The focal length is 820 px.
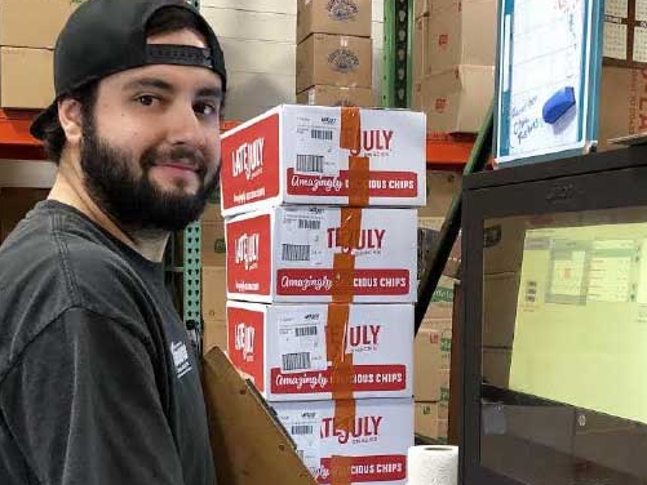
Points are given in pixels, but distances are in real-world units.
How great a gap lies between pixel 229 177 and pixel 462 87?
3.76 feet

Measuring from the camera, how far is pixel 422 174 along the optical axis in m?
2.36

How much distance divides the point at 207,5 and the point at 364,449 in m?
2.58

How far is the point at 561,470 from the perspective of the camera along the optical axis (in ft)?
3.60

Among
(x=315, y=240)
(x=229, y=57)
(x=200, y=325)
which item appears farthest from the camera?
(x=229, y=57)

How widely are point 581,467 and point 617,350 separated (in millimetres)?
170

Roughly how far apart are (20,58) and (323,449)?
1762mm

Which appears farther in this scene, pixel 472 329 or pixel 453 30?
pixel 453 30

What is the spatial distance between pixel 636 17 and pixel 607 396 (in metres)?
0.48

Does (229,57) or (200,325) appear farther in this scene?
(229,57)

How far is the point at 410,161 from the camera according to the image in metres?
2.35

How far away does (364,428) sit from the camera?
232 cm

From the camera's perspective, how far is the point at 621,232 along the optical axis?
1.00m

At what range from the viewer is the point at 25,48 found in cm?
295

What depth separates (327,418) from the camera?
229cm

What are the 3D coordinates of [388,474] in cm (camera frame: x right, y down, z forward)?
(18, 66, 236)

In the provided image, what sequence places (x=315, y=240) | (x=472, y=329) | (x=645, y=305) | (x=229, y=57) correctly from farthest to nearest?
(x=229, y=57)
(x=315, y=240)
(x=472, y=329)
(x=645, y=305)

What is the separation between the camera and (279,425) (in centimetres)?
123

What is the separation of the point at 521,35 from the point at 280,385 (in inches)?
52.0

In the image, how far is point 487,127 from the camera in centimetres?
171

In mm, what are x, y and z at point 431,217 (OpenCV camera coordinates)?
(444, -103, 3369)

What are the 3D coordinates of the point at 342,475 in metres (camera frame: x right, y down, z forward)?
(0.05, 0.65, 2.31)

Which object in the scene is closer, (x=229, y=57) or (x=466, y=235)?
(x=466, y=235)
